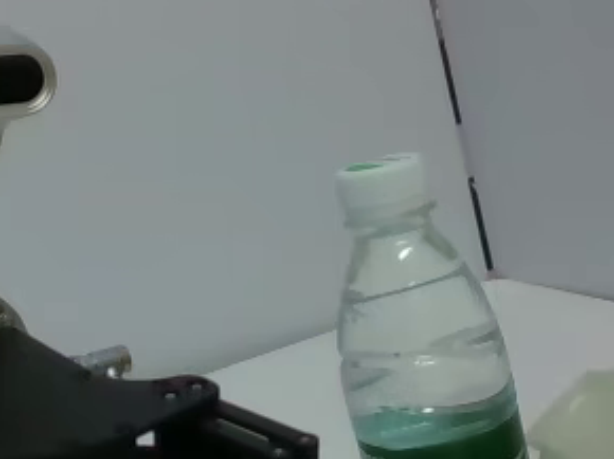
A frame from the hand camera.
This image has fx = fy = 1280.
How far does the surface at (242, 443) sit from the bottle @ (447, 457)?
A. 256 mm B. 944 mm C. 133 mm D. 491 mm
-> C. 133 mm
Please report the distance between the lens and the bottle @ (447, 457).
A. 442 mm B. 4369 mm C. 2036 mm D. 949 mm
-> A. 442 mm
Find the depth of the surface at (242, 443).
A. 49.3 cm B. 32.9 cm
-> B. 32.9 cm
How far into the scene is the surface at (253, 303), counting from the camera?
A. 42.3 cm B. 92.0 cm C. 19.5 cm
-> B. 92.0 cm
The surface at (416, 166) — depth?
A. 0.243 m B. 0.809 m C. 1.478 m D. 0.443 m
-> D. 0.443 m
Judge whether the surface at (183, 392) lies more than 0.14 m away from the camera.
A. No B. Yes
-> B. Yes
